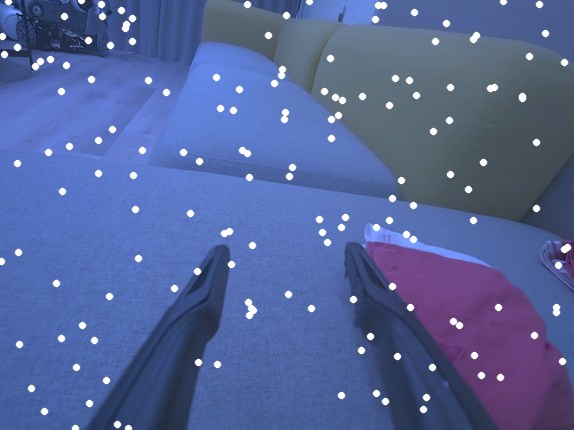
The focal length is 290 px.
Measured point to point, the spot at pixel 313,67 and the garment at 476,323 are 1627 millimeters apart.
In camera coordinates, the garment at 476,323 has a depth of 201 millimeters.
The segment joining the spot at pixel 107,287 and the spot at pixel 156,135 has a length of 1397 millimeters.
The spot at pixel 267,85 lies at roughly 1153 millimeters from the camera.
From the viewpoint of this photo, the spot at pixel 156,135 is 1433 millimeters away.
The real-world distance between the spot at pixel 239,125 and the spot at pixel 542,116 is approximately 620 millimeters.
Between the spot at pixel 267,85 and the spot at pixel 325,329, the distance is 1109 millimeters.
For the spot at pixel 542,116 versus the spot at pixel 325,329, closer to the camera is the spot at pixel 325,329.
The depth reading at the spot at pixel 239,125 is 660 millimeters.
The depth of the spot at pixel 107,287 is 207 millimeters.
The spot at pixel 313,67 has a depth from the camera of 1581 millimeters.
